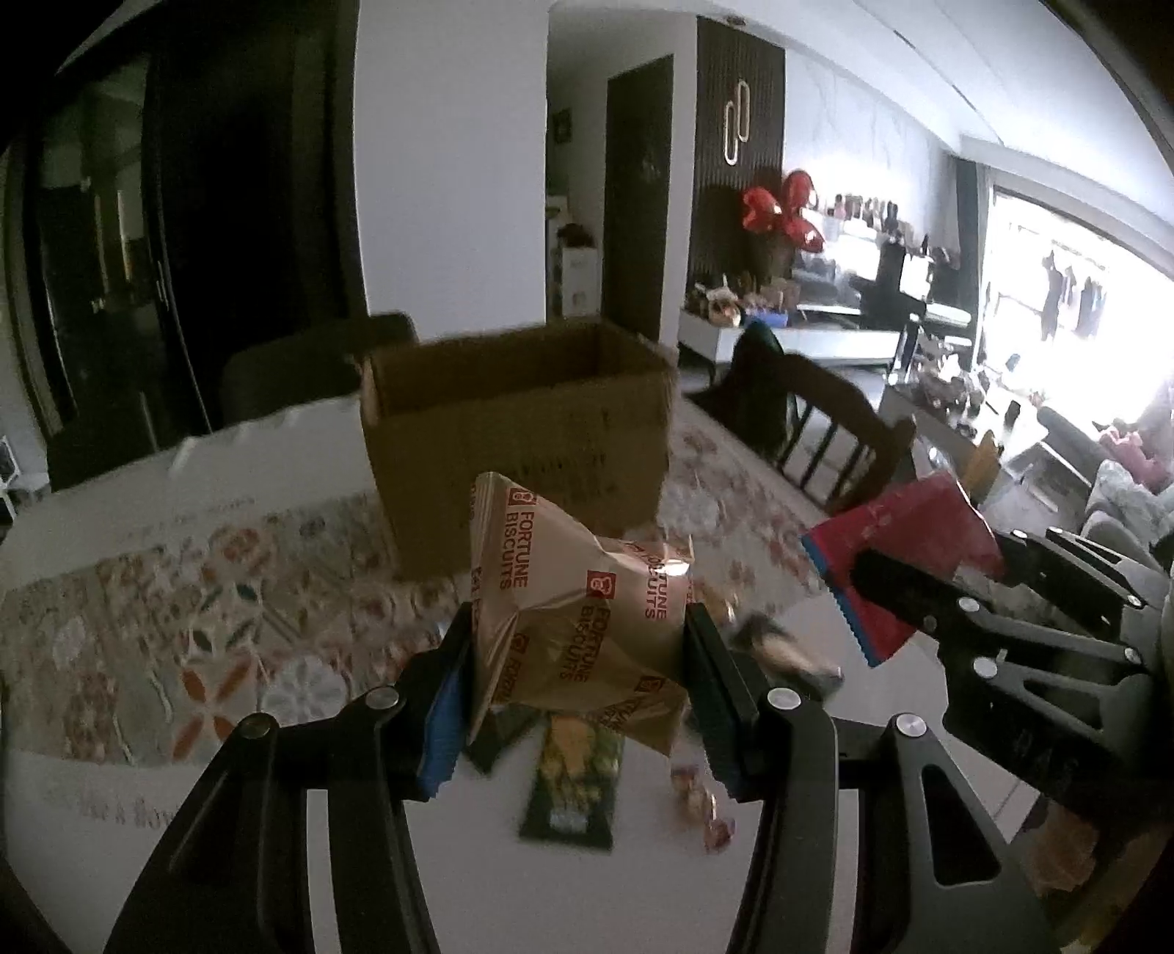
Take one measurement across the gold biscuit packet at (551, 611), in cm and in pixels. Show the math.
Physical size ≈ 4.8 cm
Opposite edges: (472, 609), (683, 616)
Apparent size = √((683 - 472)² + (616 - 609)²) = 211 px
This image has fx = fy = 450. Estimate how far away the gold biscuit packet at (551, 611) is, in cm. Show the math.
Depth = focal length · physical size / apparent size = 450 · 4.8 / 211 = 10.2 cm
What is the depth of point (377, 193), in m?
1.01
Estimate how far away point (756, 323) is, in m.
0.71
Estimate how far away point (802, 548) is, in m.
0.39
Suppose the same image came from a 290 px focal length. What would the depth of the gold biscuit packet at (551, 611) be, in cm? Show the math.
Depth = focal length · physical size / apparent size = 290 · 4.8 / 211 = 6.6 cm
